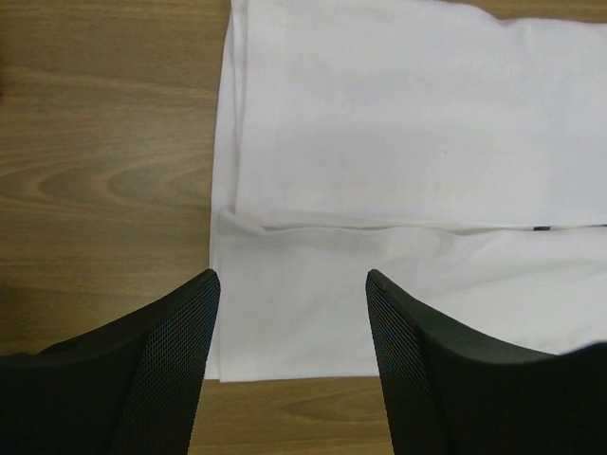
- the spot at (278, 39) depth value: 20.1 centimeters
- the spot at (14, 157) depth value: 19.7 centimeters
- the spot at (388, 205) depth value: 22.3 centimeters
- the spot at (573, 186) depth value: 23.1 centimeters
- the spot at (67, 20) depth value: 18.9 centimeters
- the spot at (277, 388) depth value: 23.9 centimeters
